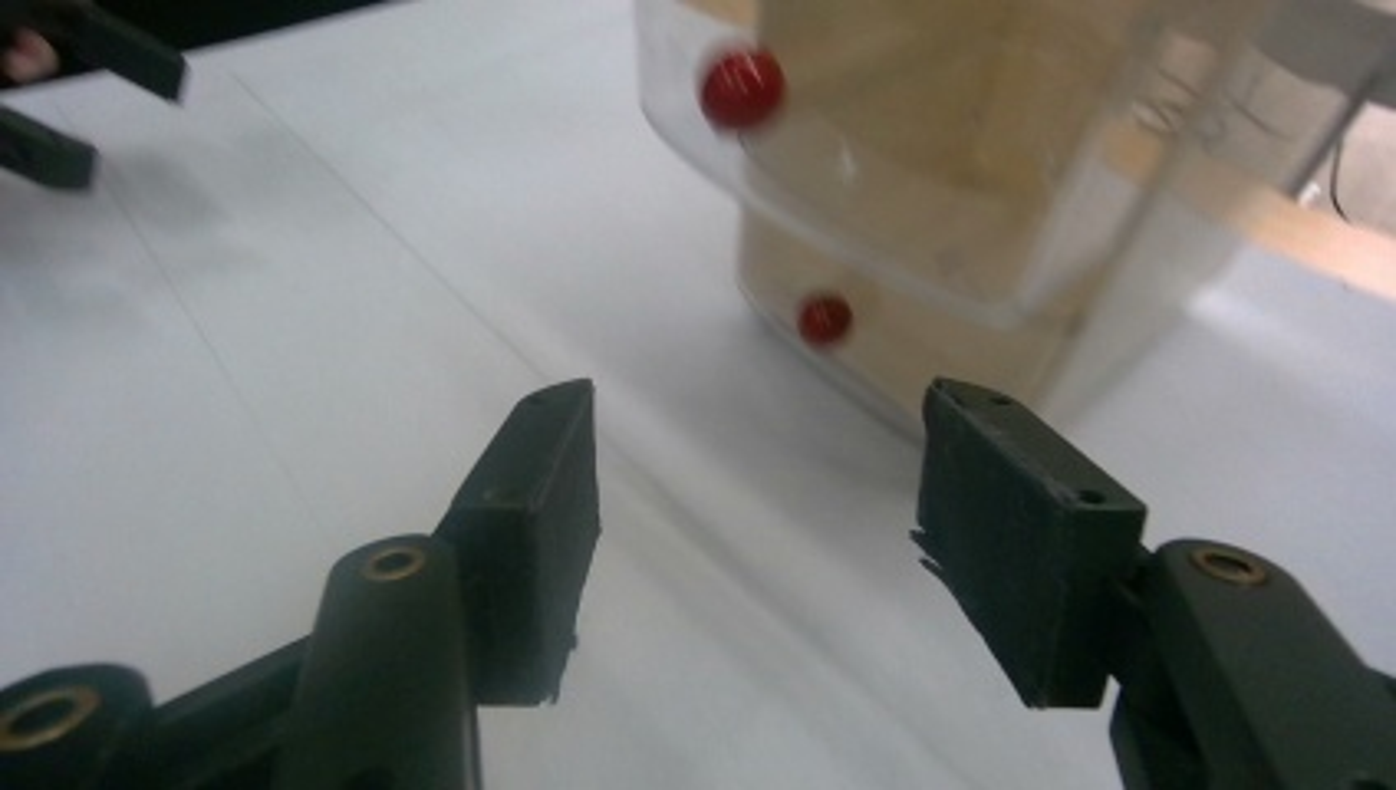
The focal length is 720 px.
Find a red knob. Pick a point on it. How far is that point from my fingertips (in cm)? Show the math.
Where the fingertips would meet: pixel (753, 436), depth ≈ 11.2 cm
Red knob: pixel (742, 83), depth ≈ 13.6 cm
Ahead = object depth - fingertip depth = 13.6 - 11.2 = 2.4 cm
Right of the fingertips ≈ 0.0 cm
Down from the fingertips ≈ -6.6 cm
Total distance = √(ahead² + right² + down²) = √(2.4² + 0.0² + (-6.6)²) = 7.0 cm
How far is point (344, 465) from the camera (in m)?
0.248
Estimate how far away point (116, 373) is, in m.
0.277
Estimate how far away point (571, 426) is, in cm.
8.9
